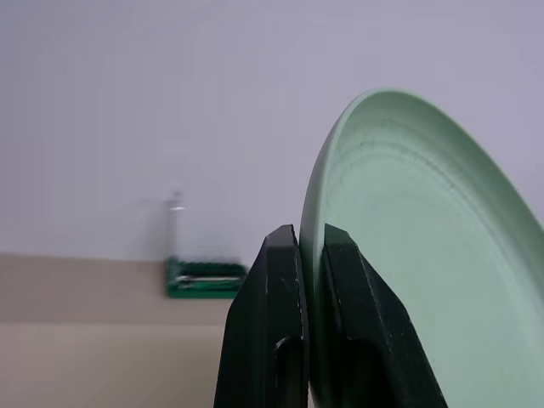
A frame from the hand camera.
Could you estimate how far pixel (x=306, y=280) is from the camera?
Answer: 76 mm
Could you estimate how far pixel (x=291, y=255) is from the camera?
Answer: 73 mm
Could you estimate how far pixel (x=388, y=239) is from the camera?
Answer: 149 mm
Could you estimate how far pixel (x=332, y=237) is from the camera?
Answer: 78 mm
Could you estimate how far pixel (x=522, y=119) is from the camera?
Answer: 790 mm
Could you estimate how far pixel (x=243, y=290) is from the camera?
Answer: 69 mm
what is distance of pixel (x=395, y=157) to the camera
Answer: 165 mm
